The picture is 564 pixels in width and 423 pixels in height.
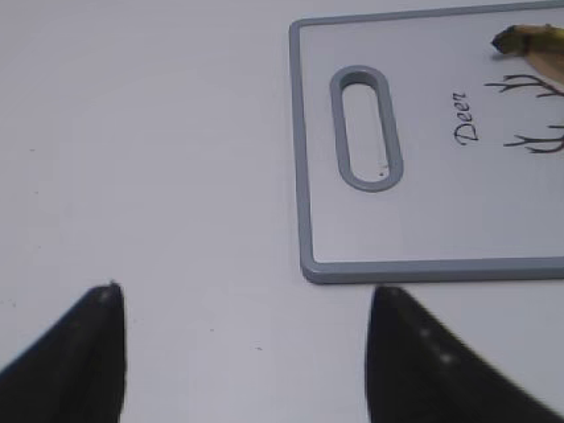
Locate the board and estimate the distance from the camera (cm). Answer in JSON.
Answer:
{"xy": [440, 253], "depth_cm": 37.6}

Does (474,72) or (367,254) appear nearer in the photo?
(367,254)

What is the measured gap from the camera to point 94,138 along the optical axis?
1.472ft

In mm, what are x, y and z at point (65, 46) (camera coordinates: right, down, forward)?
(-176, -133, 509)

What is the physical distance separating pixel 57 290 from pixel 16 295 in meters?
0.025

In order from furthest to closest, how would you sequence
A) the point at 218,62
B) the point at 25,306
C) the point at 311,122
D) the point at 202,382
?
the point at 218,62 → the point at 311,122 → the point at 25,306 → the point at 202,382

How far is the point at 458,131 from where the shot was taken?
427 mm

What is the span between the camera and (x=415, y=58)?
469 millimetres

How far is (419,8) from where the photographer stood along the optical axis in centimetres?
50.9

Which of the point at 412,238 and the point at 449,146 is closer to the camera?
the point at 412,238

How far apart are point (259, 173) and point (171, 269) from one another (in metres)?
0.087

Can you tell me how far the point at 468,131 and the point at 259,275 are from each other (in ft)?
0.547

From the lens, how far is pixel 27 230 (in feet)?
1.331

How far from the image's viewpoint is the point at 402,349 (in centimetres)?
10.2

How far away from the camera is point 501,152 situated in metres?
0.416

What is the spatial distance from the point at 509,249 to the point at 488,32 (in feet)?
0.607

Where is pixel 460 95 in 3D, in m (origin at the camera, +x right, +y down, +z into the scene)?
(0.120, -0.079, 0.446)

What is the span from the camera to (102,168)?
43.2cm
